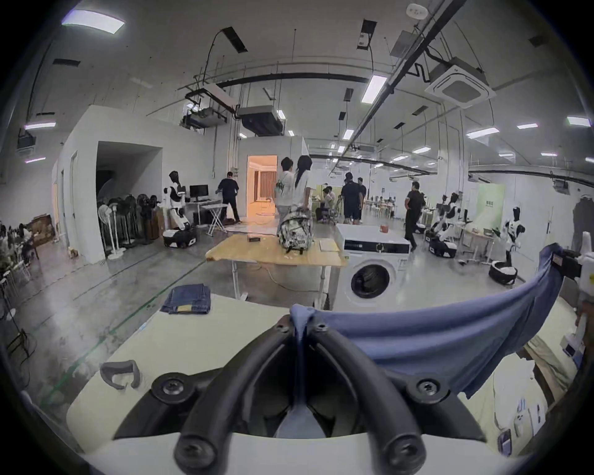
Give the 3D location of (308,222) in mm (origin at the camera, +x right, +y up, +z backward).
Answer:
(88, 115, -1320)

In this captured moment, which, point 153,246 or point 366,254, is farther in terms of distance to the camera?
point 153,246

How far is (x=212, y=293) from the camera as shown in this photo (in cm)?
186.2

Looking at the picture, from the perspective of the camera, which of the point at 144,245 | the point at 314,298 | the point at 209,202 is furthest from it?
the point at 209,202

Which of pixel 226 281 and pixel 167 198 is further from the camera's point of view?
pixel 167 198

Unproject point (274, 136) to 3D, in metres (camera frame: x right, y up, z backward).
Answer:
(-0.806, 3.671, -5.645)

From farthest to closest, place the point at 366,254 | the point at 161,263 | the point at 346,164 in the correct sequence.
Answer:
the point at 346,164
the point at 161,263
the point at 366,254

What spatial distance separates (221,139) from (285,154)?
2.34 meters

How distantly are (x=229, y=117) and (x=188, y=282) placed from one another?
5.57 meters

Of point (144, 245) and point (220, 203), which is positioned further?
point (220, 203)

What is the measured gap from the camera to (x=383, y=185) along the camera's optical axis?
6.49m

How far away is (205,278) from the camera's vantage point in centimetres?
214.6

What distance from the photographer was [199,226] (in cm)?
465.6

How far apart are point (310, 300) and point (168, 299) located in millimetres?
1463

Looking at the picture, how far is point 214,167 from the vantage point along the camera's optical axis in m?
5.27

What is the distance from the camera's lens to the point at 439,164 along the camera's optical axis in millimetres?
4804

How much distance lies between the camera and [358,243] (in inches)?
51.06

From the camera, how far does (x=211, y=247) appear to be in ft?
10.99

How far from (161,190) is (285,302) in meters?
4.23

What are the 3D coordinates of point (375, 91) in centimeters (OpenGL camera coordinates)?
(159.5, 299.2, -252.3)

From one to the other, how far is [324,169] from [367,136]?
256.5 cm

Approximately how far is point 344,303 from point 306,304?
50.4 centimetres

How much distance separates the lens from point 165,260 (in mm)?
2489
